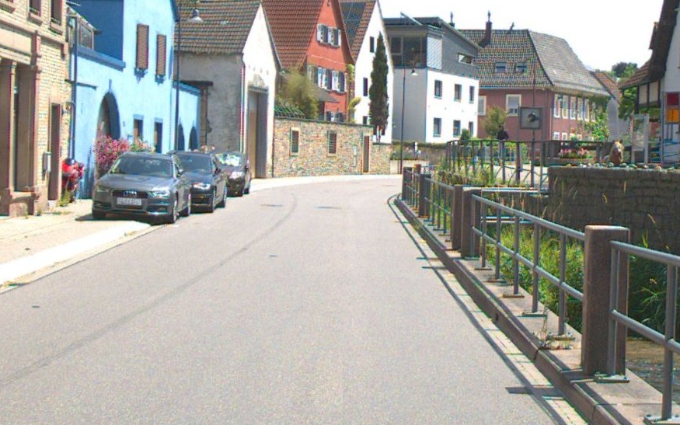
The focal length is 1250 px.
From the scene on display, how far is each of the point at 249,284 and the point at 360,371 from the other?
675cm

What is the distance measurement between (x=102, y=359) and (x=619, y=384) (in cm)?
413

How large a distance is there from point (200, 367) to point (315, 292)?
19.5ft

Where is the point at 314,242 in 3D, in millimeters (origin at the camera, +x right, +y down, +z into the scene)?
(-497, 547, 24724)

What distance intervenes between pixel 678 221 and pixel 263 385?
10237mm

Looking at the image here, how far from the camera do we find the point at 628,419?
788cm

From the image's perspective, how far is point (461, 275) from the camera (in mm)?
19062

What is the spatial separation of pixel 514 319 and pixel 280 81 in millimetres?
58021

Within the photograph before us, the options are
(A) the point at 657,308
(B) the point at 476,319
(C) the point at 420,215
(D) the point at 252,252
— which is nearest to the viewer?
(B) the point at 476,319

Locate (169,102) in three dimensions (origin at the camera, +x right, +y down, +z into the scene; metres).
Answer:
(-6.63, -4.06, 49.04)

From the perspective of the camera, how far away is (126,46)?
4127 cm

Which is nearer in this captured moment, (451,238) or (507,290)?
(507,290)

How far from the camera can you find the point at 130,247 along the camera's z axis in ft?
70.5

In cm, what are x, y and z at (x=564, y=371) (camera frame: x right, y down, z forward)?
(180, 122, 1000)

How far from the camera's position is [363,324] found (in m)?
13.1

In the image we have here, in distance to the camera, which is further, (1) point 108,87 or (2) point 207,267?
(1) point 108,87

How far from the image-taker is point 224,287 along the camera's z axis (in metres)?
16.1

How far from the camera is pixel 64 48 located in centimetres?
3123

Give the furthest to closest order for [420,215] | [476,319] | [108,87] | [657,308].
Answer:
1. [108,87]
2. [420,215]
3. [657,308]
4. [476,319]

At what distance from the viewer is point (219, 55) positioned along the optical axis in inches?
2247

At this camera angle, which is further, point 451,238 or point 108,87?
point 108,87

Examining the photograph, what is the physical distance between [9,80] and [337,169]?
45.9m

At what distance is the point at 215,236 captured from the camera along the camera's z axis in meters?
24.8
